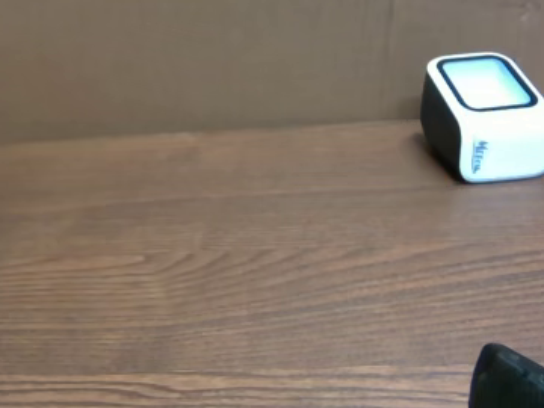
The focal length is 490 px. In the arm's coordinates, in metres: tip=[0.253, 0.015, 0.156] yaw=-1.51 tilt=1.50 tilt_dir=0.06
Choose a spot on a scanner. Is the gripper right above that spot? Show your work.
Scanner: pixel (488, 117)
Where the gripper would land: below the picture
Error right in the picture ≈ 0.253 m
Error up in the picture ≈ 0.355 m
Picture right, in the arm's axes = (cos(yaw), sin(yaw)) = (cos(-1.51), sin(-1.51)) = (0.061, -0.998)
Picture up, in the arm's axes = (-sin(yaw), cos(yaw)) = (0.998, 0.061)
Move = error right × picture right + error up × picture up = 0.253 × (0.061, -0.998) + 0.355 × (0.998, 0.061) = (0.370, -0.231) m
Goal = tip + move = (0.253, 0.015) + (0.370, -0.231) = (0.623, -0.216) m
Length of the move = √(0.370² + (-0.231)²) = 0.436 m
Lined up (within 0.02 m)? 0.436 ≥ 0.02, so no
